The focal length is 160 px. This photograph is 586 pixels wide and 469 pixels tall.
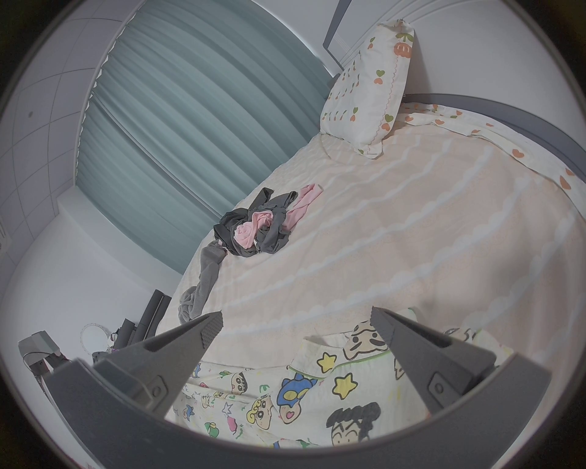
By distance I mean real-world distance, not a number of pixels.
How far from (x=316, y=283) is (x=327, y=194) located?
0.227 metres

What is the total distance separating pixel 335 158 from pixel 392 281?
0.441 meters

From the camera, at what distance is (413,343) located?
0.050 m

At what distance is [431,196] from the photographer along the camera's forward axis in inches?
6.97

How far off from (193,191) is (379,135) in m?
1.710

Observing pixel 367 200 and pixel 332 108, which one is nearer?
pixel 367 200

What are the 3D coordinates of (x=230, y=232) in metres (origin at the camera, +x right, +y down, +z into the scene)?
(-0.203, -0.008, 0.494)

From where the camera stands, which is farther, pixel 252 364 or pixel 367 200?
pixel 367 200

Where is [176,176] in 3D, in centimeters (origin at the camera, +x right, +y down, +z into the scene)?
(-119.6, -60.4, 134.2)

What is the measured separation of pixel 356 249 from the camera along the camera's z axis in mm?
224

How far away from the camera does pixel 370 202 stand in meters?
0.259

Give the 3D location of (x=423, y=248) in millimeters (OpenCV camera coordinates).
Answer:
(152, 15, 151)

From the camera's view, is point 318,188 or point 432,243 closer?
point 432,243

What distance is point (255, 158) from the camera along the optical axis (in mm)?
1303

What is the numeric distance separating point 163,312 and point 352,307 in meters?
2.814

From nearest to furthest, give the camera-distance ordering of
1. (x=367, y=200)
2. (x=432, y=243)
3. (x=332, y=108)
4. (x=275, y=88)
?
(x=432, y=243), (x=367, y=200), (x=332, y=108), (x=275, y=88)

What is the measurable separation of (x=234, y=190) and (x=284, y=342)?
60.18 inches

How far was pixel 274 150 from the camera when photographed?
4.170 feet

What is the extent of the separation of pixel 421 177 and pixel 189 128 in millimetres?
1654

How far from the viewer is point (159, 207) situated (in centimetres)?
154.4

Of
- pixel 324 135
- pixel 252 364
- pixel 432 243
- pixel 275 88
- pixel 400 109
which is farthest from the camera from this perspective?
pixel 275 88

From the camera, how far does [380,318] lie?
7.9 cm

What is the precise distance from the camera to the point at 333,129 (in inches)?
22.91
